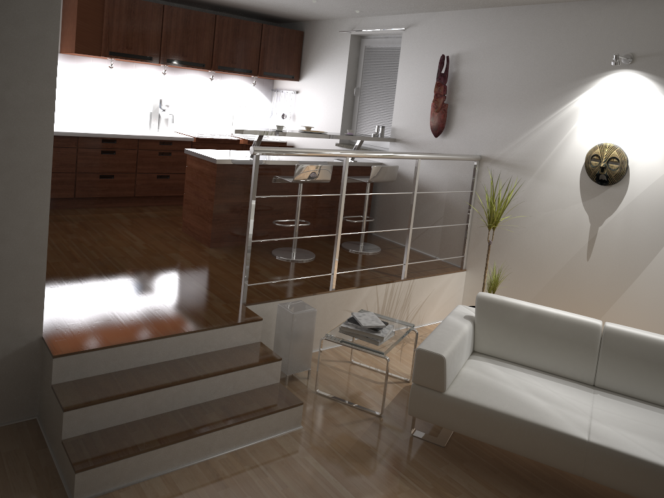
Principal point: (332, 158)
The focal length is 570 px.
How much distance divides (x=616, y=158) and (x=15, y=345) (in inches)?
156

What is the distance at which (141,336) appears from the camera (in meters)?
3.12

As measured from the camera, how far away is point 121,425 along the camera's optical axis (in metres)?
2.80

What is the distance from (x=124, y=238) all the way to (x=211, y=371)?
2.23 meters

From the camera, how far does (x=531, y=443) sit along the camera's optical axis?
110 inches

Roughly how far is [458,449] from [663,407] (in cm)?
113

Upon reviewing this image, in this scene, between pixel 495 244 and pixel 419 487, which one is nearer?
pixel 419 487

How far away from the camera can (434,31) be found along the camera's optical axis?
18.1 feet

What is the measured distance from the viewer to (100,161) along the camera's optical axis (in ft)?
19.5

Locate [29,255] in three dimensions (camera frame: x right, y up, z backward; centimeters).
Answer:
(-155, -50, -291)

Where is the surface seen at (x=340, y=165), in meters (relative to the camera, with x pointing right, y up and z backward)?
(0.08, -0.08, -5.72)

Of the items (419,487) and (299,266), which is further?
(299,266)

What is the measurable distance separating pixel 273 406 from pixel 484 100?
317 cm

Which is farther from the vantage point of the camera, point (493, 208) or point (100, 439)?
point (493, 208)

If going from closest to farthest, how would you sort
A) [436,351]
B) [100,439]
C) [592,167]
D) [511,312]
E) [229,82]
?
[100,439]
[436,351]
[511,312]
[592,167]
[229,82]

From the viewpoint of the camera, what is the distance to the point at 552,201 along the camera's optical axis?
4513mm

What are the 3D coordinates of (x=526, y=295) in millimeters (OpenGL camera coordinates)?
(1599, -1130, -4676)

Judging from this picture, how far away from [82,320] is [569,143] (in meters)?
3.62

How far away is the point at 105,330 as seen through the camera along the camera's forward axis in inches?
124

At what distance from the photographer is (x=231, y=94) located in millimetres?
7452

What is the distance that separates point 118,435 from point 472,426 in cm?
176

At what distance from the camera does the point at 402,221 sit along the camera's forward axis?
581cm

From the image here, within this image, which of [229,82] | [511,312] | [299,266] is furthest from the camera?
[229,82]
